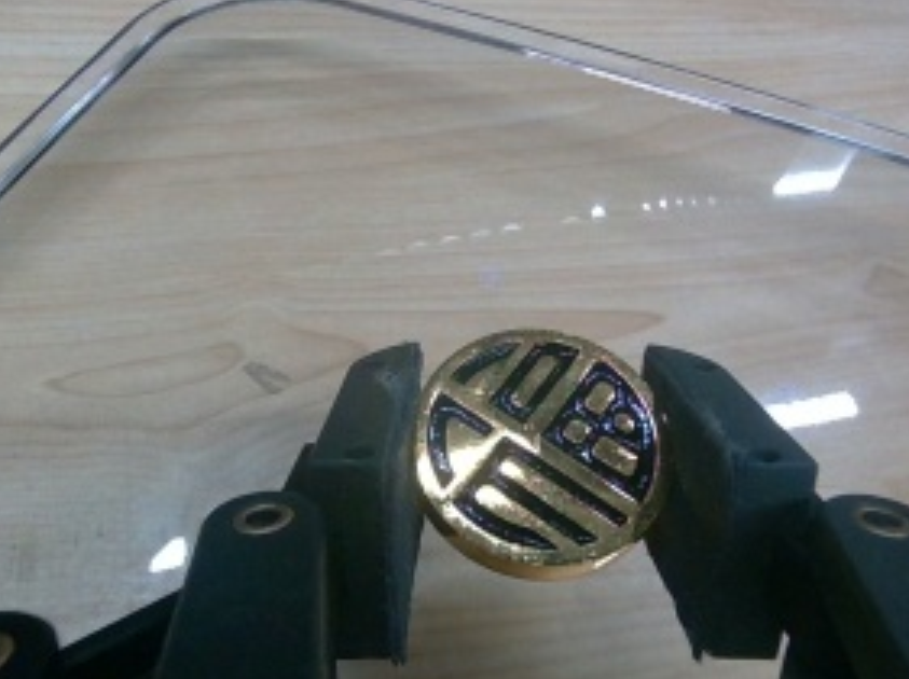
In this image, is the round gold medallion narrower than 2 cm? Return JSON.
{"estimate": false}
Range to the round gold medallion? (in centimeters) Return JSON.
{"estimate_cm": 8.9}
